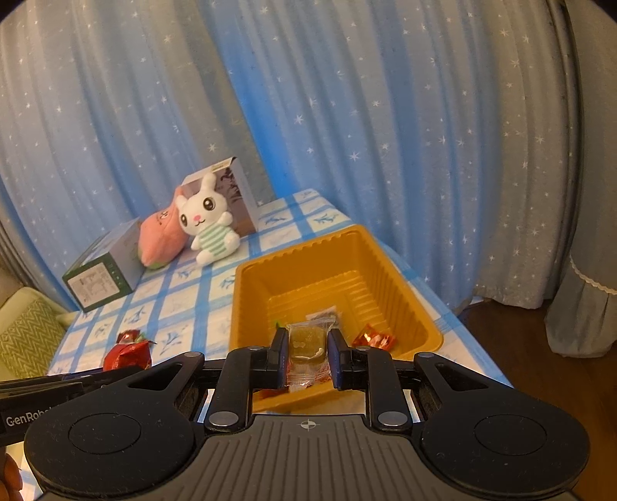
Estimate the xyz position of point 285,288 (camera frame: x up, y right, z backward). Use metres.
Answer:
(-0.036, -0.035, -0.479)

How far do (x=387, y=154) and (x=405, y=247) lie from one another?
1.098 ft

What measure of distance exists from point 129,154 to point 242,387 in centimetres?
104.6

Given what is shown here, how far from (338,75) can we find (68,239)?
1330mm

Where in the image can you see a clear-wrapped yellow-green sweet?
(306,342)

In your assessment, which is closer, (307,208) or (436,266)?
(307,208)

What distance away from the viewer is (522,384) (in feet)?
2.76

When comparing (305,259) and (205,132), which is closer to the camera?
(305,259)

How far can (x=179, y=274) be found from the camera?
0.66 meters

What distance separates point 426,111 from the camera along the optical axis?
0.74m

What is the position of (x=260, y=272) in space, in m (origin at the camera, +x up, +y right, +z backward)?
(-0.009, -0.076, -0.467)

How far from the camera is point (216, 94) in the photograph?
69.5 centimetres

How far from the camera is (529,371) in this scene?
0.87 m

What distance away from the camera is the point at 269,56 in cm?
67.2

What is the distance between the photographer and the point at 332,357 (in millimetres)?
110

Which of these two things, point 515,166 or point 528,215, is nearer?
point 515,166

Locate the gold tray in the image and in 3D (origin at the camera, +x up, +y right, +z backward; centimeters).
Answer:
(246, 292), at (-3.9, -9.0, -42.8)

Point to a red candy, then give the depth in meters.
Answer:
(373, 337), 0.331 meters

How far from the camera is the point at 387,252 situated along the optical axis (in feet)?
1.61

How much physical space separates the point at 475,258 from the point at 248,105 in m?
1.01
